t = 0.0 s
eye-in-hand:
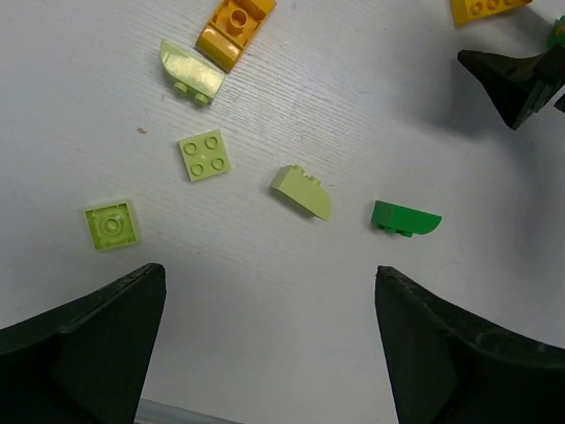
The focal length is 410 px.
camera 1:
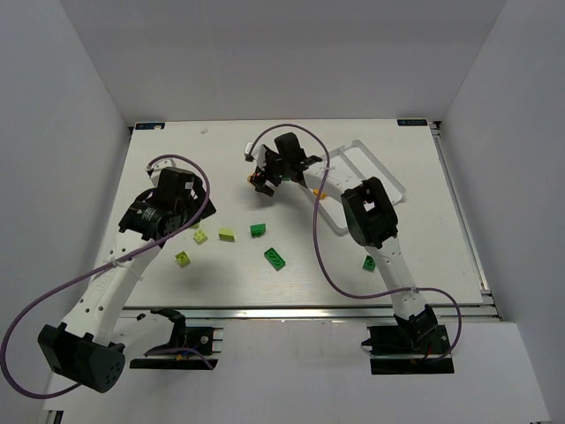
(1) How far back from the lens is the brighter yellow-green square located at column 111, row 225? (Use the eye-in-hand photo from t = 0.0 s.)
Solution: 29.9 centimeters
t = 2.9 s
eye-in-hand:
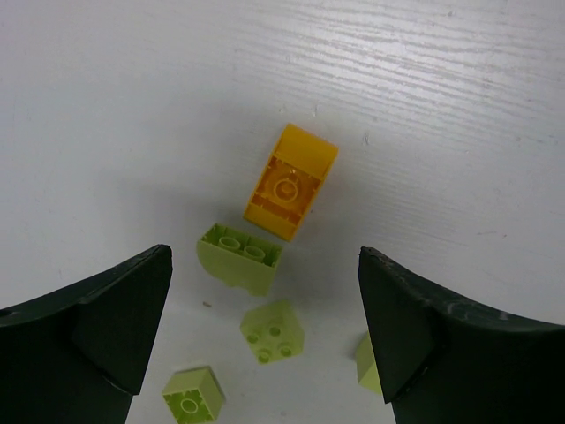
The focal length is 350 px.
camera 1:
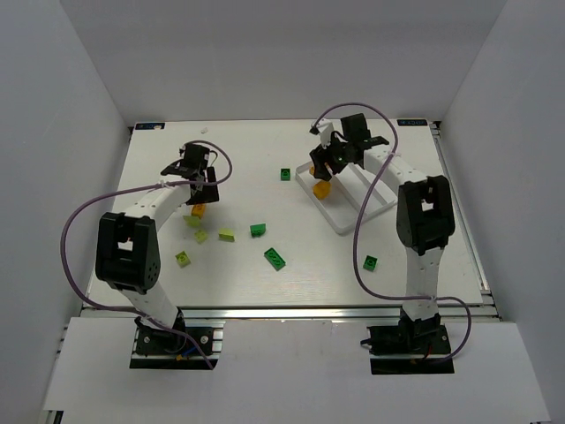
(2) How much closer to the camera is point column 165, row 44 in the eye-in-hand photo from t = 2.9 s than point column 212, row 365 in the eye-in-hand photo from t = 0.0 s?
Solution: 15.0 centimeters
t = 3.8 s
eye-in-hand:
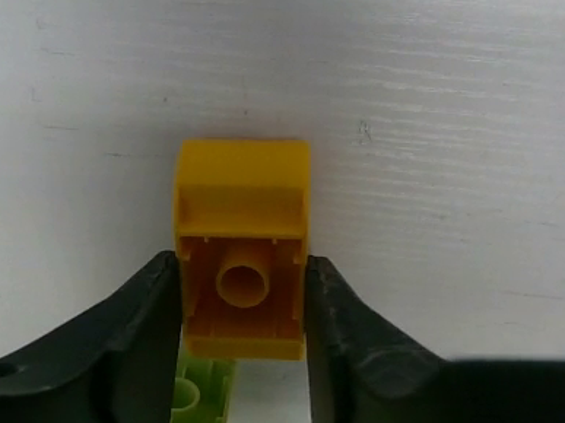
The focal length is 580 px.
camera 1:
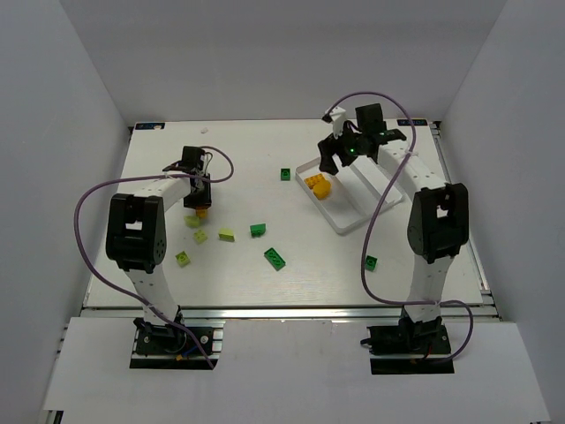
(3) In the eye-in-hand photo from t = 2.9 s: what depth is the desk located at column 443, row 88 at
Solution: 18.0 centimeters
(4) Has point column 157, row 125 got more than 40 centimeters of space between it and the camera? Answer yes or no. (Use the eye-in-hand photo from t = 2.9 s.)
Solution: No
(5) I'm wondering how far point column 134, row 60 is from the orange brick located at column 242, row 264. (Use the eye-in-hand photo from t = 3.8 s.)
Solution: 5.6 centimeters
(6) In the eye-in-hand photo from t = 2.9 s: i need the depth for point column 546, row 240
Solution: 19.4 centimeters
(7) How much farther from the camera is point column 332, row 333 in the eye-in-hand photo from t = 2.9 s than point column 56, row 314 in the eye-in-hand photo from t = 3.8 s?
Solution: 6.1 centimeters
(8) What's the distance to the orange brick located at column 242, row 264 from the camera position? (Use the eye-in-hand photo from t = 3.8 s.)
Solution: 13.5 centimeters
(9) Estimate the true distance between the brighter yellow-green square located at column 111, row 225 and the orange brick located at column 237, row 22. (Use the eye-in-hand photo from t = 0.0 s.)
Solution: 17.6 centimeters
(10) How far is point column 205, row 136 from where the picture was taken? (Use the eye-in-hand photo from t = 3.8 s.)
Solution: 14.7 centimeters
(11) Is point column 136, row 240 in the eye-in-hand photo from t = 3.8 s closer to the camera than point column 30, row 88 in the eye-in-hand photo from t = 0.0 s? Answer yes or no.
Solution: Yes
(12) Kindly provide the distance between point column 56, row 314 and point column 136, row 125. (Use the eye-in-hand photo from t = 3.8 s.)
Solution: 6.8 centimeters
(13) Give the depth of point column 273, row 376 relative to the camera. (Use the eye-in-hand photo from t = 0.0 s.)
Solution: 36.0 centimeters
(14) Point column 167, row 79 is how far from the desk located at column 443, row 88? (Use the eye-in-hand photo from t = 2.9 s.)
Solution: 15.3 centimeters
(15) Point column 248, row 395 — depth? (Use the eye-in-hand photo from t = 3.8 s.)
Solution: 18.4 centimeters
